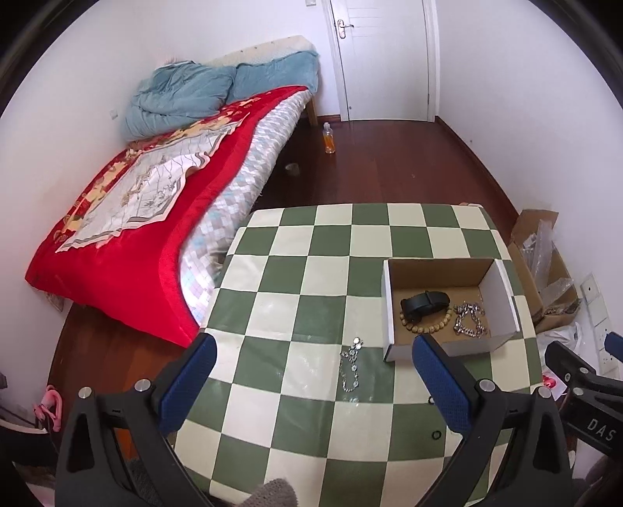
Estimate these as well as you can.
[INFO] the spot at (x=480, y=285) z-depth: 32.8 cm
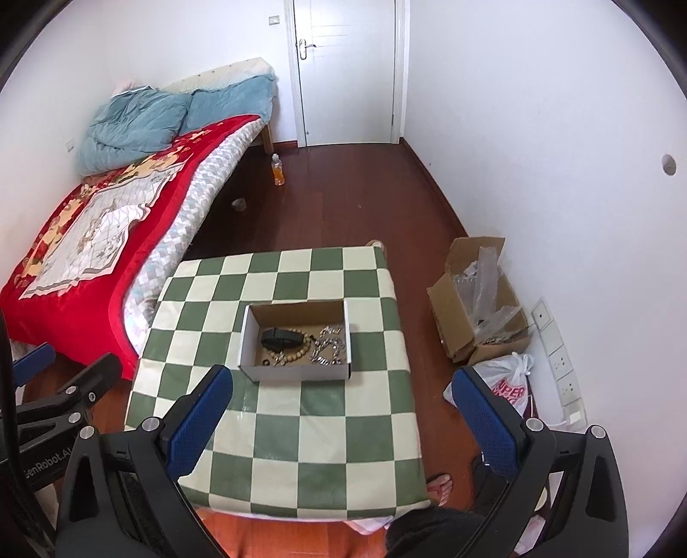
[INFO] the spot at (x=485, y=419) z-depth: 7.6 cm
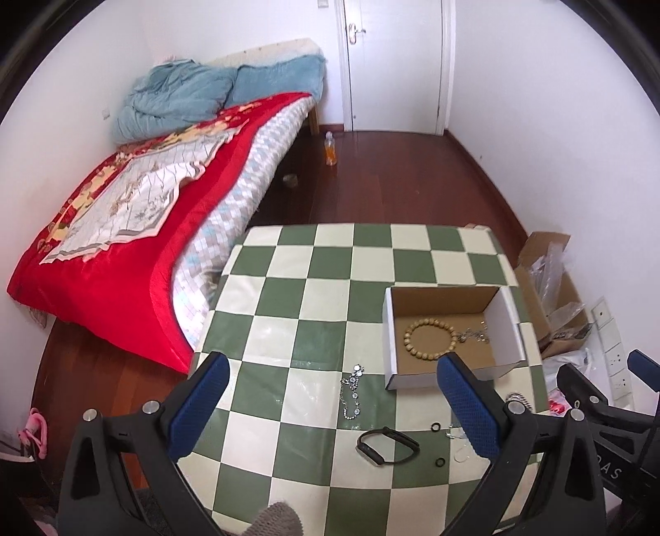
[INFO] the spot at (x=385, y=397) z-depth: 30.9 cm
